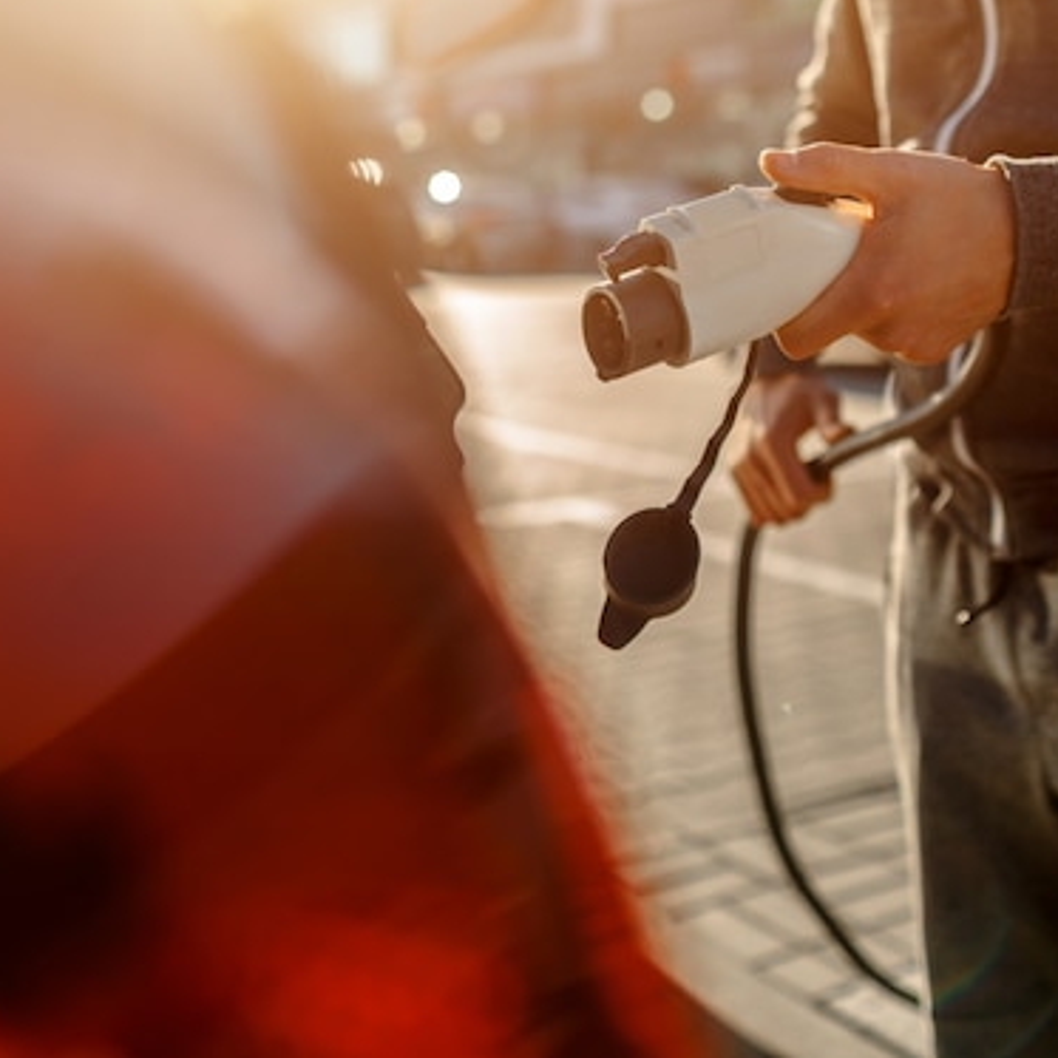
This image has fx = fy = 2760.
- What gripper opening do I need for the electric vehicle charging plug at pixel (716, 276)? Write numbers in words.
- Seven centimetres
